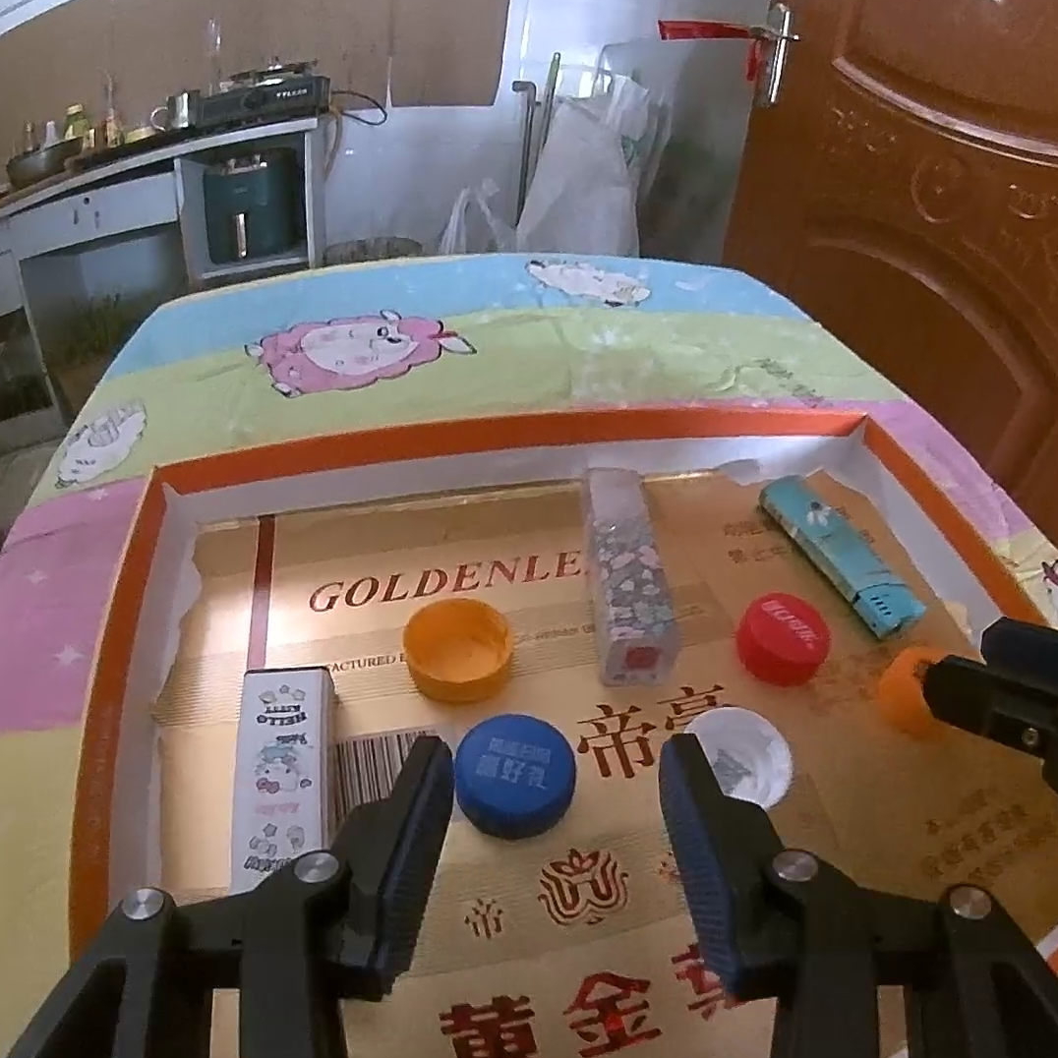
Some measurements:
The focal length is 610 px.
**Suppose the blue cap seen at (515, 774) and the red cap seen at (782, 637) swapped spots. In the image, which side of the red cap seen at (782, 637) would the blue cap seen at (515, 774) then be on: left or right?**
right

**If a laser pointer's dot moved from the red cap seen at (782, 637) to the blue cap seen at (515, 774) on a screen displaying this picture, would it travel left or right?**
left

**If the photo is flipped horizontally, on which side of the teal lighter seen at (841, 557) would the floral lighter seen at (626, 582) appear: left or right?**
right

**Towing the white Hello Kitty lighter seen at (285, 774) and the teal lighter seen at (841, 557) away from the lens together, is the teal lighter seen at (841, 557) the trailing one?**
no

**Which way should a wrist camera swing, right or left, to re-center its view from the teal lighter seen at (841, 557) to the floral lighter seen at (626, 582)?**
left

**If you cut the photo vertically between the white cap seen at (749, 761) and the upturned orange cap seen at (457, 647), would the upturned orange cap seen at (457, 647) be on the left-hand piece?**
yes

